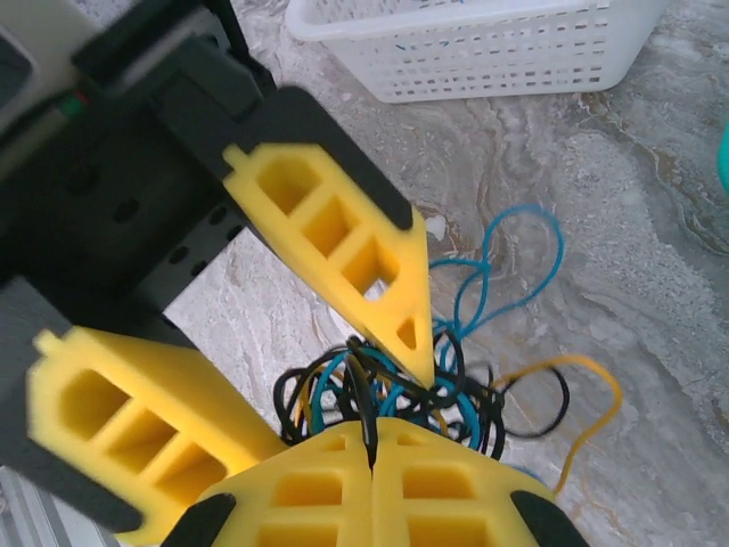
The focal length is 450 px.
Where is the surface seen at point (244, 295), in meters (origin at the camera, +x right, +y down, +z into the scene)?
(-0.097, 0.017, 0.354)

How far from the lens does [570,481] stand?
225 millimetres

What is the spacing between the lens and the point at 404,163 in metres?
0.36

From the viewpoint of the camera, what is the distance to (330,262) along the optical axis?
91 mm

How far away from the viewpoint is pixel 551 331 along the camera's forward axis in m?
0.26

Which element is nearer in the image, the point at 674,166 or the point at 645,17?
the point at 645,17

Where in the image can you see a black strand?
[367, 411]

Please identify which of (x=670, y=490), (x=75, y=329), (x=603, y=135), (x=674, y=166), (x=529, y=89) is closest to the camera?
(x=75, y=329)

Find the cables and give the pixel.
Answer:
(457, 393)

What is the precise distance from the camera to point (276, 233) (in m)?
0.09

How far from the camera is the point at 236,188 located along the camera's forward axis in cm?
8.7

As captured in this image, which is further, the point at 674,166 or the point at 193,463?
the point at 674,166

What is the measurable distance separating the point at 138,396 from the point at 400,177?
0.30m

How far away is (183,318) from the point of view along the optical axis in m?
0.36

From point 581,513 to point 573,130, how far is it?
247mm

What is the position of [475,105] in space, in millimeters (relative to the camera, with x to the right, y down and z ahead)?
(89, -137, 361)

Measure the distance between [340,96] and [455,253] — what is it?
0.699 feet

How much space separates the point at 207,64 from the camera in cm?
8.8

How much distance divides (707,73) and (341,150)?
33.7 cm
